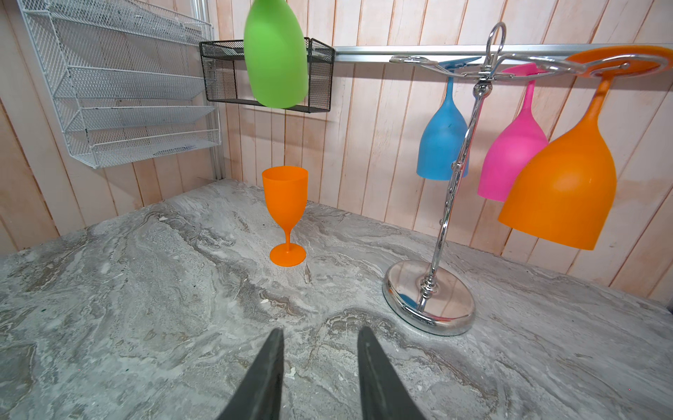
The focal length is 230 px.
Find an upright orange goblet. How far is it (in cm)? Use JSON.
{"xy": [286, 203], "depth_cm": 40.4}
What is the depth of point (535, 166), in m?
0.26
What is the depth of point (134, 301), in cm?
36.8
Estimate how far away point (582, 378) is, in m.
0.30
